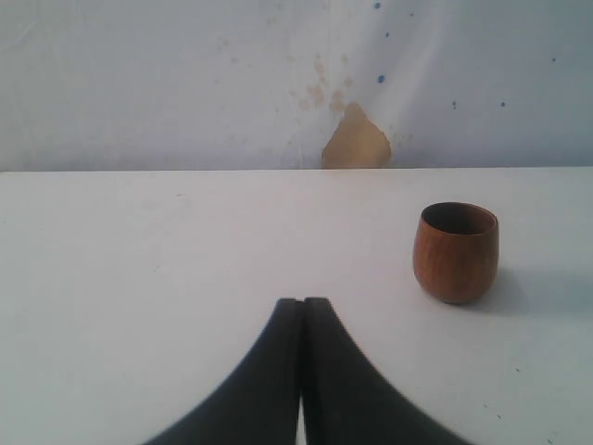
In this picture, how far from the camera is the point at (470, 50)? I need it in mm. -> 604
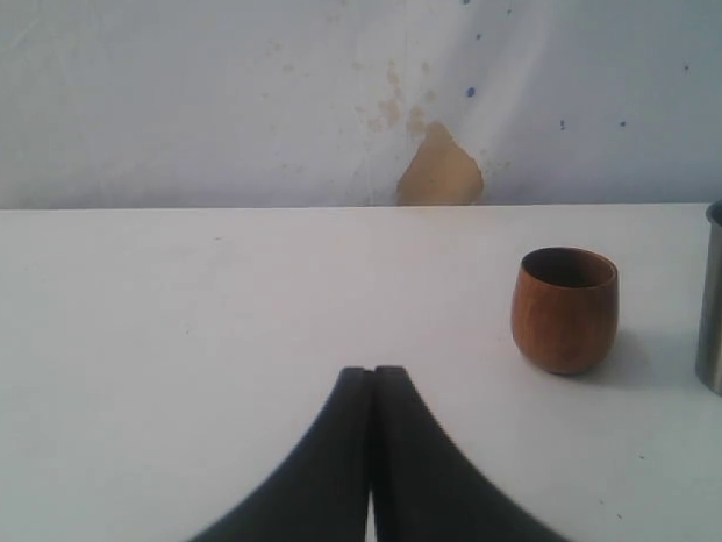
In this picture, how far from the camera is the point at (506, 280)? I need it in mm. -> 531
